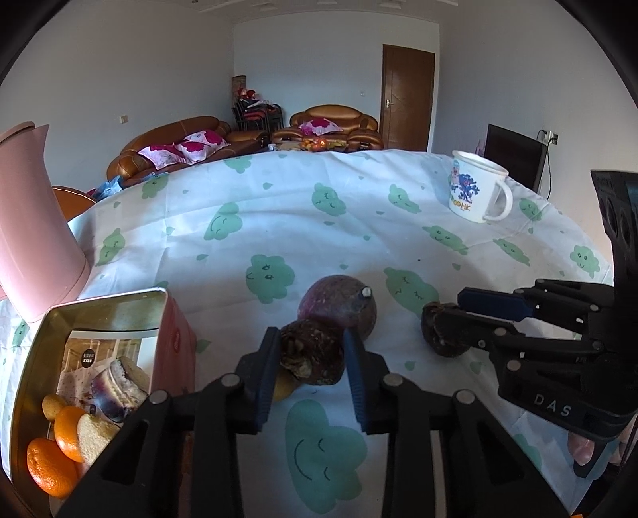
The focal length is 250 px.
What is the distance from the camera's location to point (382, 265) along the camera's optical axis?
0.230m

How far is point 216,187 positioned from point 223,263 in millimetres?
139

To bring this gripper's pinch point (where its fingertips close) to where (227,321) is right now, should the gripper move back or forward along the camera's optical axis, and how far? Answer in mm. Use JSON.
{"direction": "forward", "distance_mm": 49}

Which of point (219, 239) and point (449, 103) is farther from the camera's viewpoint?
point (449, 103)

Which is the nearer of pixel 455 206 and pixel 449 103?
pixel 455 206

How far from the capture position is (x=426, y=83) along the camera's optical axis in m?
2.794

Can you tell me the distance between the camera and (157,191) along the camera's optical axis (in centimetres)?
28.6

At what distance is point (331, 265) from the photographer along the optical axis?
232mm

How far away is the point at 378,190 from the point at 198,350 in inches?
12.87

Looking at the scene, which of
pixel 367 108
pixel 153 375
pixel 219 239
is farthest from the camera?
pixel 367 108

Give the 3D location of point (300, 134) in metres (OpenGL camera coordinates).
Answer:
(-0.162, 1.852, -2.898)

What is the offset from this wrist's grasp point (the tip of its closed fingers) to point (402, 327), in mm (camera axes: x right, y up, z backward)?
(69, -7, -43)

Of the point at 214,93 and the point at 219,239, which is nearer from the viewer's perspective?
the point at 219,239

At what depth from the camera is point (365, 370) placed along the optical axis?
8.3 cm

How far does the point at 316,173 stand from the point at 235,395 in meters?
0.330

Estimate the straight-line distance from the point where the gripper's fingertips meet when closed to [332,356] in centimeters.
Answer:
1.9

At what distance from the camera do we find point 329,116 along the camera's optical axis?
312.1 centimetres

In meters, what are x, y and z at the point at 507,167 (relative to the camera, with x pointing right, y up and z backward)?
(1.373, 0.743, -1.185)

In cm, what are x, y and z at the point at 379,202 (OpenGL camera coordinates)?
(10.1, 10.5, -34.5)

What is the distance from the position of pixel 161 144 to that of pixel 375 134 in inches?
107.94

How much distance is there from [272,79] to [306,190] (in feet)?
14.319

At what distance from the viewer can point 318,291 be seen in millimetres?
147

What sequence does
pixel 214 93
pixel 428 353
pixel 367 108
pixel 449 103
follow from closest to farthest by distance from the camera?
pixel 428 353, pixel 449 103, pixel 214 93, pixel 367 108

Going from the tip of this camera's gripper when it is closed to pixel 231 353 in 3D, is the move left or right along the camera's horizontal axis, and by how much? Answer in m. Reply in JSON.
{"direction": "left", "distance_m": 0.056}

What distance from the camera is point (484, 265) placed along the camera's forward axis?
23.1 centimetres

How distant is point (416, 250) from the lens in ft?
0.822

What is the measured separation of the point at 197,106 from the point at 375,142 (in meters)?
2.601
